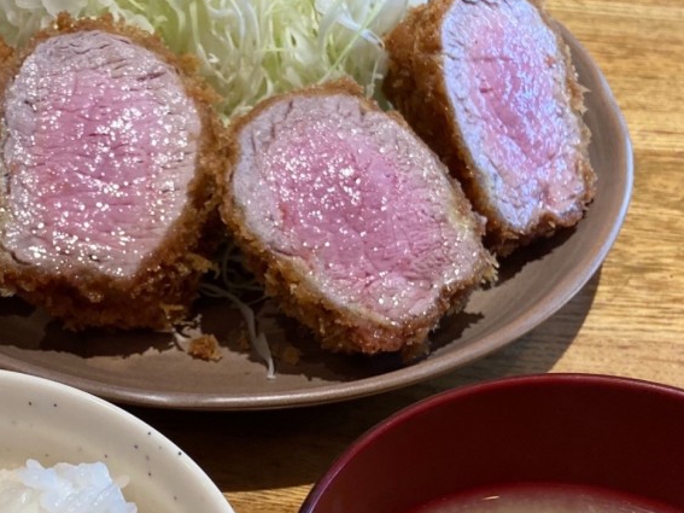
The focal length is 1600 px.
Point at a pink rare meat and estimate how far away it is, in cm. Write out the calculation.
Position in the image: (104, 179)
Endpoints: (99, 21), (106, 322)
Apparent span = sqrt((106 - 99)**2 + (322 - 21)**2) = 301 px
Physical span ~ 8.4 cm
Distance = focal length * physical span / apparent span = 1600 * 8.4 / 301 = 44.7 cm
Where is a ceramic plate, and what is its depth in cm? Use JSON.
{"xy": [167, 356], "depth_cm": 43.2}
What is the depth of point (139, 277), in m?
0.429
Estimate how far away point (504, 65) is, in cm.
48.1
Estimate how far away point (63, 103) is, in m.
0.458
